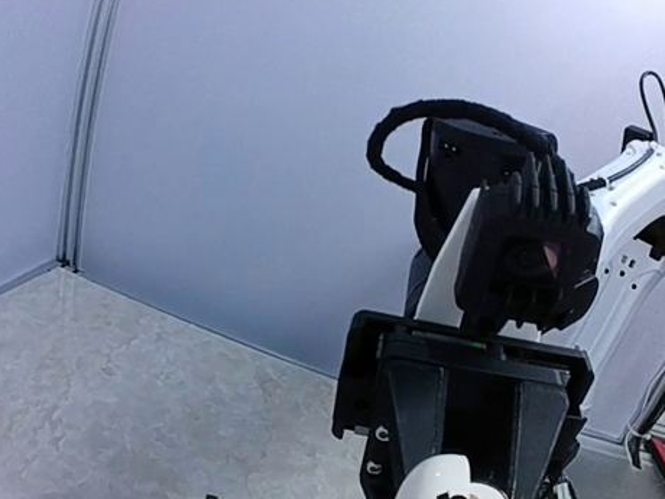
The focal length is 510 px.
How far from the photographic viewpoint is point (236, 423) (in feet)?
1.861

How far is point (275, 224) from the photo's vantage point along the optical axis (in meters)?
0.752

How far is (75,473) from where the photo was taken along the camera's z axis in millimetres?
417

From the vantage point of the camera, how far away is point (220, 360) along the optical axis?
0.674 metres

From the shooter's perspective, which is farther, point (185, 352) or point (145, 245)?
point (145, 245)

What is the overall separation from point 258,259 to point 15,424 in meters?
0.430

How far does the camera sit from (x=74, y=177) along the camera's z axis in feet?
2.585

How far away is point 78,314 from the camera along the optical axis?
26.43 inches

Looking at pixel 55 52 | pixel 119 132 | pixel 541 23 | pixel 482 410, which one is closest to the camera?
pixel 482 410

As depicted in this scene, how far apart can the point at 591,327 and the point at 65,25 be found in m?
0.804

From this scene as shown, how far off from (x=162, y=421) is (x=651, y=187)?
0.537 m

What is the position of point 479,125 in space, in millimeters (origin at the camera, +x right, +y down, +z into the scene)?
(70, -59, 232)

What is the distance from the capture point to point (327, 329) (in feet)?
2.550

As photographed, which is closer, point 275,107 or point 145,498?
point 145,498

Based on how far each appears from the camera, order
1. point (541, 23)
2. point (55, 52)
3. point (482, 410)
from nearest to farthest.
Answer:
point (482, 410)
point (541, 23)
point (55, 52)

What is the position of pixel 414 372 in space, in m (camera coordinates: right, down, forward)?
(0.028, 0.042, 0.170)

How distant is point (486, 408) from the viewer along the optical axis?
0.176m

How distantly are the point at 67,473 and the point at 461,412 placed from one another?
0.413 meters

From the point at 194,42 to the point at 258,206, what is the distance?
0.879ft

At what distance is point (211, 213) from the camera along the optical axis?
0.771 meters

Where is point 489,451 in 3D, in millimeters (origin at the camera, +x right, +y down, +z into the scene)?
(60, 76, 177)

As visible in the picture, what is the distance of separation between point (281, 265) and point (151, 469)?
1.248 feet

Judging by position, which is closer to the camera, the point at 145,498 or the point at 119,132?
the point at 145,498
